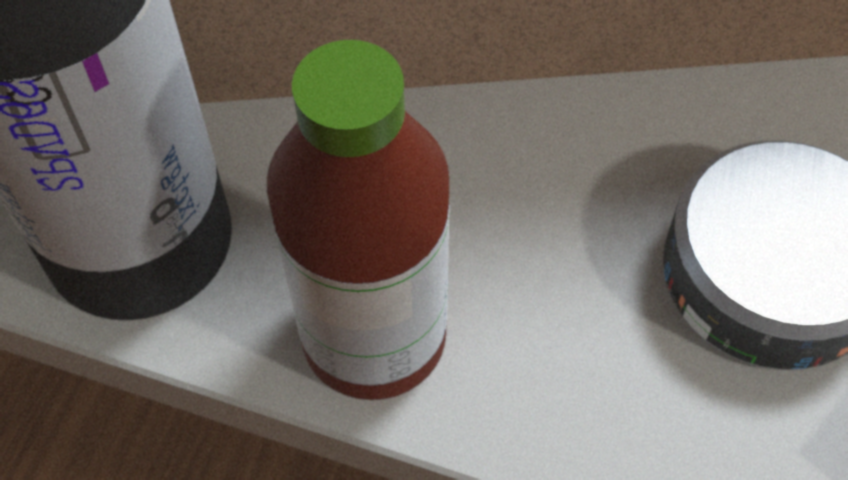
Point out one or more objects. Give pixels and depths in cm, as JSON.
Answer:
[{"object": "can", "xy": [764, 254], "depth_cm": 42.5}]

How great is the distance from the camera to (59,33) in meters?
0.314

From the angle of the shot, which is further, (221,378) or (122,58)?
(221,378)

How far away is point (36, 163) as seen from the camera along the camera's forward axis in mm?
358

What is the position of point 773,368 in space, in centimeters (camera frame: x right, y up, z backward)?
(13.0, -4.8, -43.6)

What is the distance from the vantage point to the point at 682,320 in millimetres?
451

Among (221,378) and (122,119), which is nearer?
(122,119)

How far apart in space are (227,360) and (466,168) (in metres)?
0.126

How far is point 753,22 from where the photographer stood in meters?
0.489

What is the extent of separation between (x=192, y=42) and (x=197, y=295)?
10.1 centimetres

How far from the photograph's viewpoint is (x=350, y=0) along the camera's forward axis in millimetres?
456

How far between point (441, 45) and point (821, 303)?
0.182 meters

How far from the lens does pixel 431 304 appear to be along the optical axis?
39.1cm

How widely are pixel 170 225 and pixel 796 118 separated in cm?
26.5

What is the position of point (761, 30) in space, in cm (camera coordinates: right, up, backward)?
(14.2, 8.8, -49.4)

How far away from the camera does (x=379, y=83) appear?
31.5 cm

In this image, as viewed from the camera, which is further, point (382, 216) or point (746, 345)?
point (746, 345)

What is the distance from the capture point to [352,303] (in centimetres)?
36.7
